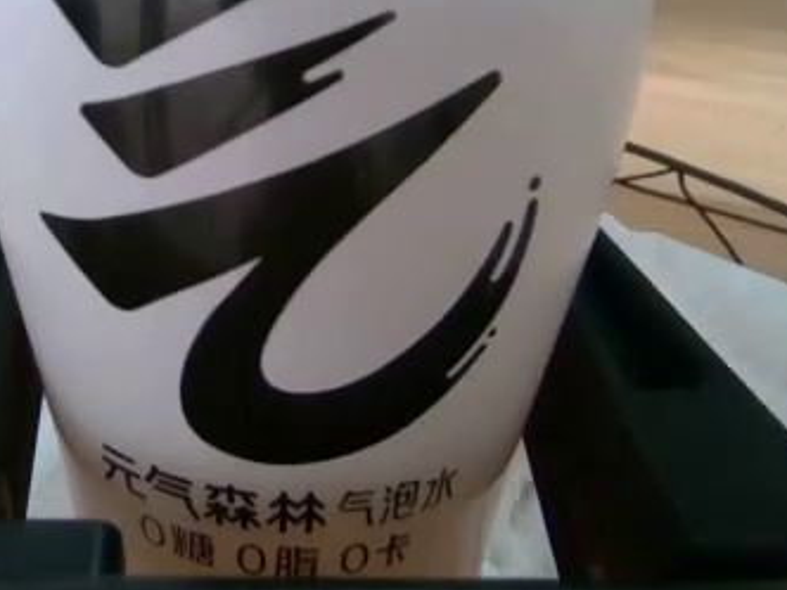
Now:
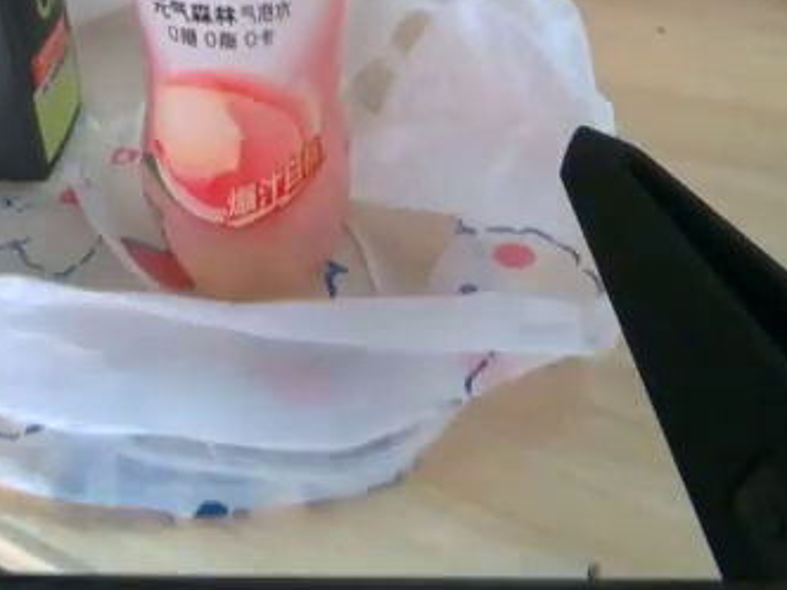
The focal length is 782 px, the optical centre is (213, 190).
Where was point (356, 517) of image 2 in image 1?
out of view
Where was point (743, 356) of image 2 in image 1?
on the gripper
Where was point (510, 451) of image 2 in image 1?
out of view
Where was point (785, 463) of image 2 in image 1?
on the gripper
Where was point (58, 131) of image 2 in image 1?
out of view
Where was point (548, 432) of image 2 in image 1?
out of view
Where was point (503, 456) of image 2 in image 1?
out of view
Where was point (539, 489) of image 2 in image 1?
out of view
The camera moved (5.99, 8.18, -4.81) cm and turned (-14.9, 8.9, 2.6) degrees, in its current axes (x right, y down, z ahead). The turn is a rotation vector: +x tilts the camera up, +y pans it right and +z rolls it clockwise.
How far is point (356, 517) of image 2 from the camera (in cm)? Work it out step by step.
Match in image 1: out of view, so can't triangulate
Depth ≈ 20.4 cm
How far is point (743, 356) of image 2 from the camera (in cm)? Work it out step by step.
Match in image 1: it moves with the camera, so can't triangulate
Depth ≈ 8.2 cm
